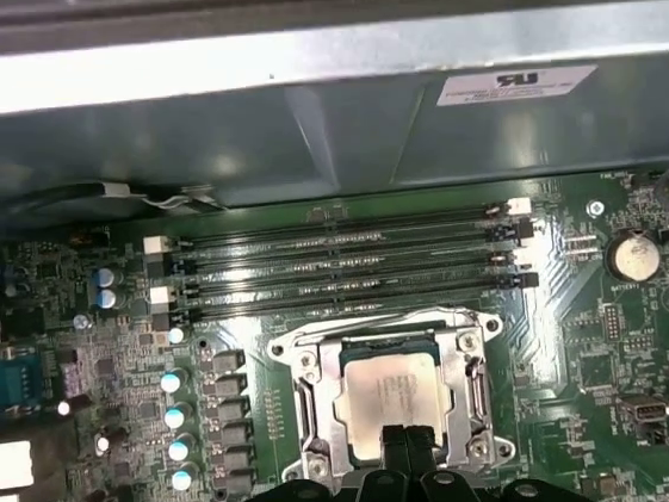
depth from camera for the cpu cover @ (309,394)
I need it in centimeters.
The cpu cover @ (309,394) appears at a camera distance of 20.1 centimeters.
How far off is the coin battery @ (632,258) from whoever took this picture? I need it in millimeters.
From the viewpoint of this photo, the coin battery @ (632,258) is 205 millimeters away.
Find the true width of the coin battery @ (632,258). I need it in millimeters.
The real width of the coin battery @ (632,258) is roughly 23 millimeters.
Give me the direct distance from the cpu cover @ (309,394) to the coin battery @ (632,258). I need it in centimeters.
The real-world distance between the cpu cover @ (309,394) and the coin battery @ (632,258) is approximately 15.2 centimeters.
